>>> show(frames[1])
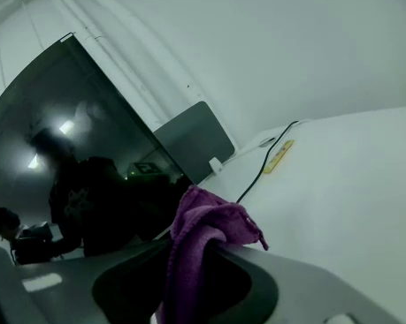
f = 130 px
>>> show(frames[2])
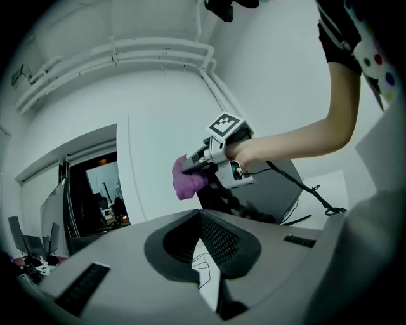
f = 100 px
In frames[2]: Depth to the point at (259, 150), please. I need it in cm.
Approx. 16.8 centimeters.

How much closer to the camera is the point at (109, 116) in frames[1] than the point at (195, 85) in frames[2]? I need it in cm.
97.7 centimeters.

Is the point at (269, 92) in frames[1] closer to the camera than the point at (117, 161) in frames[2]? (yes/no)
Yes.

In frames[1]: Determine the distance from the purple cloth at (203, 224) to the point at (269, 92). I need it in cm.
Approx. 53.6 centimeters.

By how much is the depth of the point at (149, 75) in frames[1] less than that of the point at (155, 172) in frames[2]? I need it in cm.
10.6 centimeters.

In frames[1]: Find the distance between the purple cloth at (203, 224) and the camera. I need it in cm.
Approx. 9.8 centimeters.

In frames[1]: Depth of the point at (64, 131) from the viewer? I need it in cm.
Approx. 10.2 centimeters.

